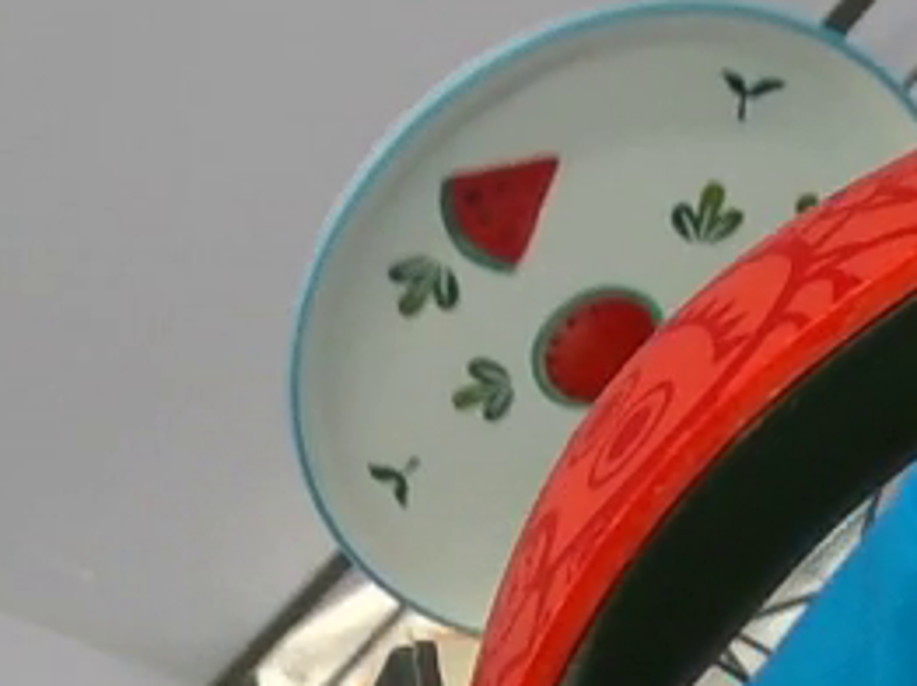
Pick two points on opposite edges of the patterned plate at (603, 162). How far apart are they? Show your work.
Physical size ≈ 18.1 cm
Edges: (320, 505), (775, 10)
Size in the image = √((775 − 320)² + (505 − 10)²) = 672 px
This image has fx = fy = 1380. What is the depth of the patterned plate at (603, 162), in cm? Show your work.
Distance = focal length × physical size ÷ size in the image = 1380 × 18.1 ÷ 672 = 37.2 cm
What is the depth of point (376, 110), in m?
0.436
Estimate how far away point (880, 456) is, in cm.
9.5
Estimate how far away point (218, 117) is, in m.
0.429
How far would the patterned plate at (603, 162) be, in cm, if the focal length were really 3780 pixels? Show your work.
Distance = focal length × physical size ÷ size in the image = 3780 × 18.1 ÷ 672 = 101.8 cm
